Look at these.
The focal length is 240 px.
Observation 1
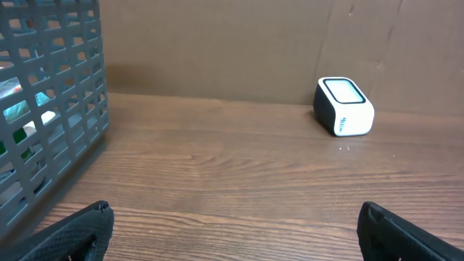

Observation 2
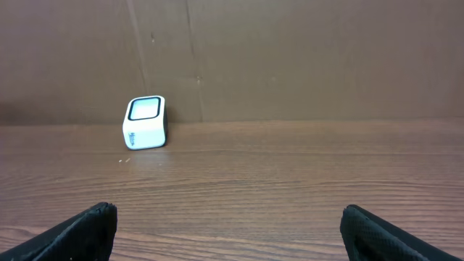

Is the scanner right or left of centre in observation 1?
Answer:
right
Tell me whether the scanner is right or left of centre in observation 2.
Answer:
left
